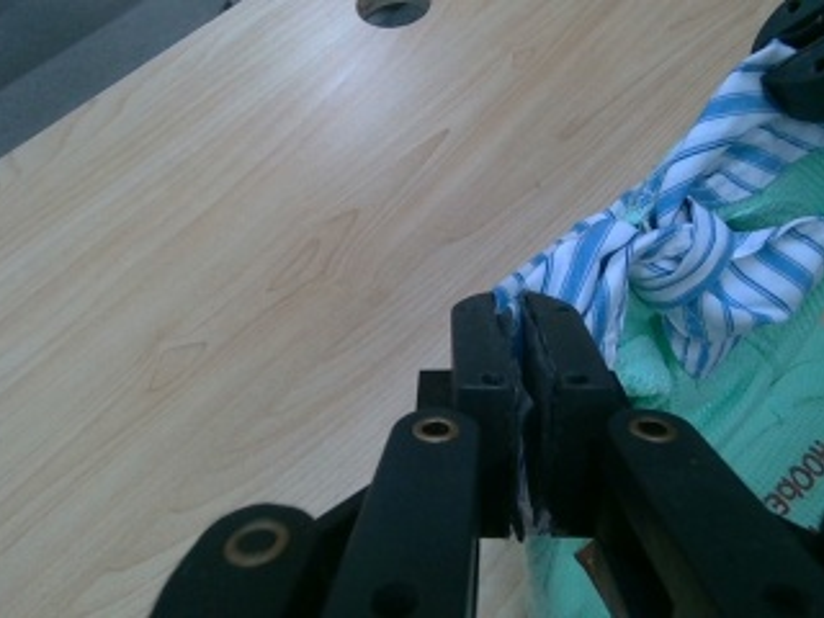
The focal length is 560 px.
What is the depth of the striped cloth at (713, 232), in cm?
12.3
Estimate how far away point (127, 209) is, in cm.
29.7
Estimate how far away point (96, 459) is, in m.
0.237
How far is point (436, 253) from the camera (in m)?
0.276
